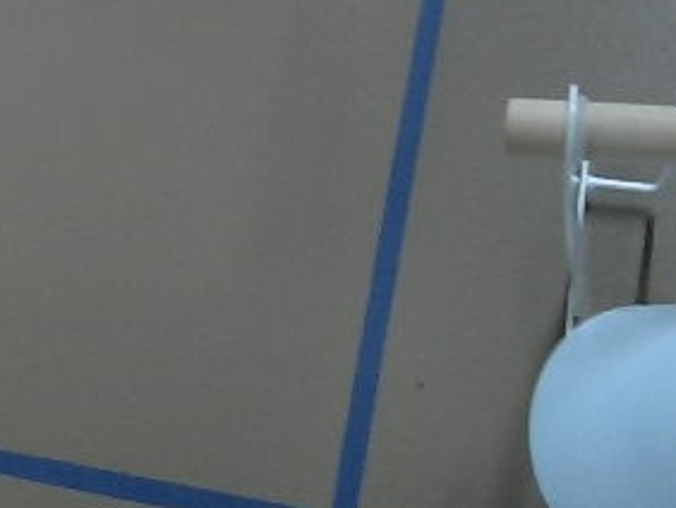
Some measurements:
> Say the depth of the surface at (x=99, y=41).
49.0 cm.
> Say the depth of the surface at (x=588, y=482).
29.0 cm.
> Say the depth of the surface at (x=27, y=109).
48.9 cm.
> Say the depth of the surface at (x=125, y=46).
48.6 cm.
